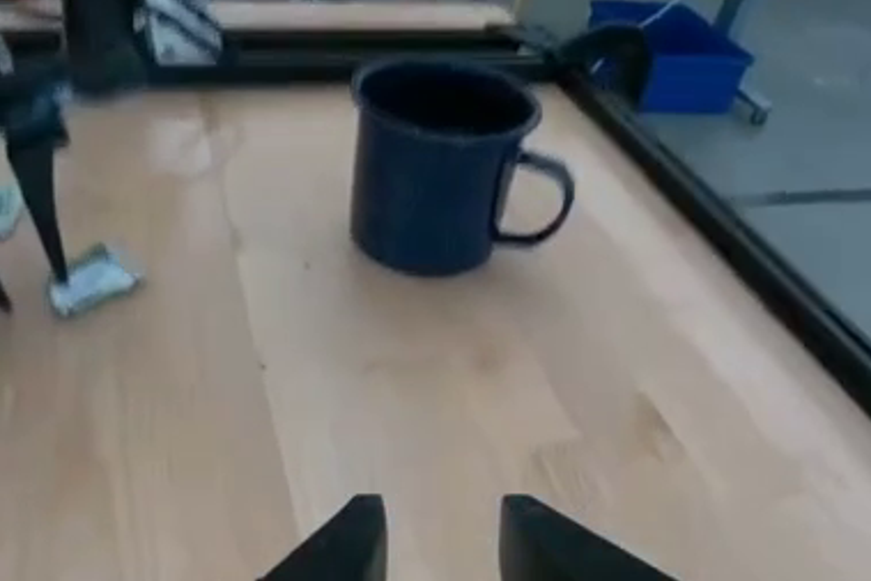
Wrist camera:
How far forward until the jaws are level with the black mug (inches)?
13.9 inches from the fingertips.
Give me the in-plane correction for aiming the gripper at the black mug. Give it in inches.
Just 1.4 inches to the right and 2.3 inches up.
